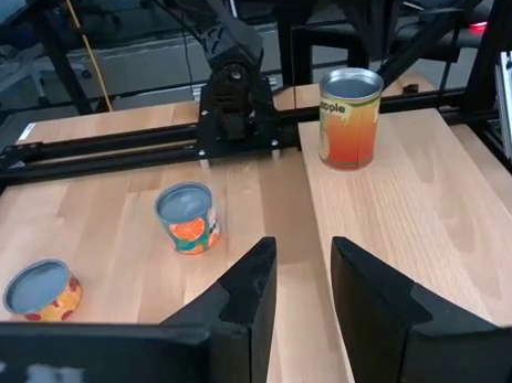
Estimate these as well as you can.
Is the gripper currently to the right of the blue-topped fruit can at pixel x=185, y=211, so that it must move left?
Yes
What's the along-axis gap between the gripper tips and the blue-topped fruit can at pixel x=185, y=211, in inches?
The blue-topped fruit can at pixel x=185, y=211 lies ahead of the gripper tips, along the gripper axis, by 10.5 in.
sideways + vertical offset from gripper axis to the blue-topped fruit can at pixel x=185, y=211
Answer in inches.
To line the gripper up with the blue-topped fruit can at pixel x=185, y=211 in its own frame, it should move 4.1 in left and 4.1 in down.
